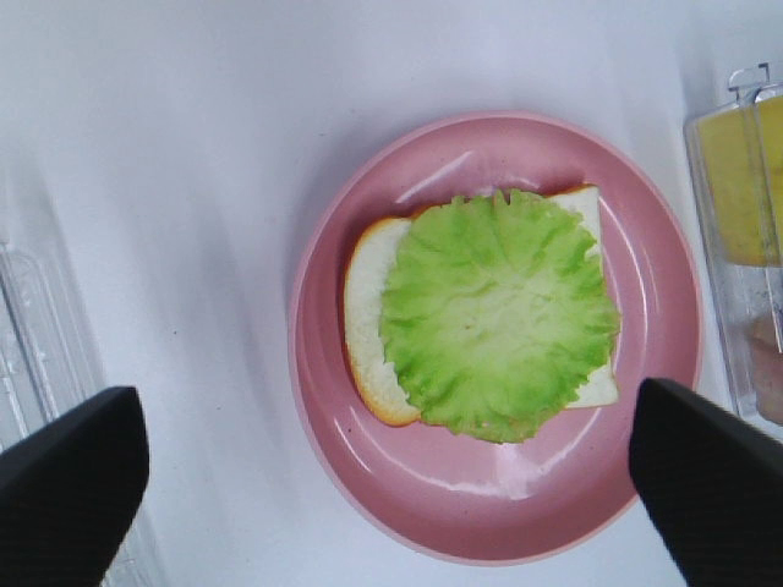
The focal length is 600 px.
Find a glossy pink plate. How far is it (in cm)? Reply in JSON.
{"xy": [489, 530], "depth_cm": 29.4}
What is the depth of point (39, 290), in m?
0.258
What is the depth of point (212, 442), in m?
0.278
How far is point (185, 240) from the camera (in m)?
0.272
